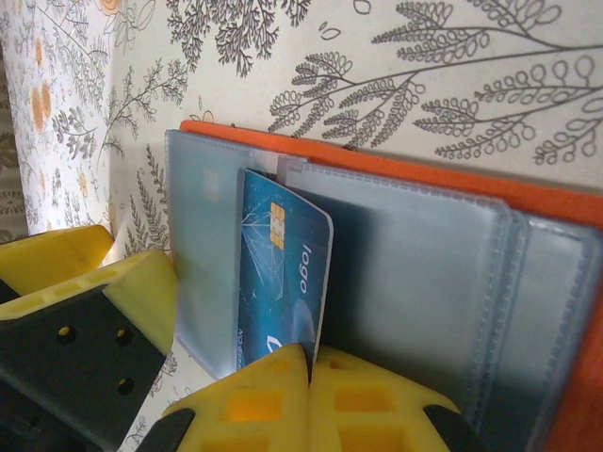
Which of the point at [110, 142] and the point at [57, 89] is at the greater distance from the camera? the point at [57, 89]
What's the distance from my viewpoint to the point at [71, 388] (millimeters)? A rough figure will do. The depth is 114 mm.
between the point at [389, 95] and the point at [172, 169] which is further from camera The point at [172, 169] is deeper.
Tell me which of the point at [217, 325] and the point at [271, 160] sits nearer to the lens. The point at [271, 160], by the look of it.
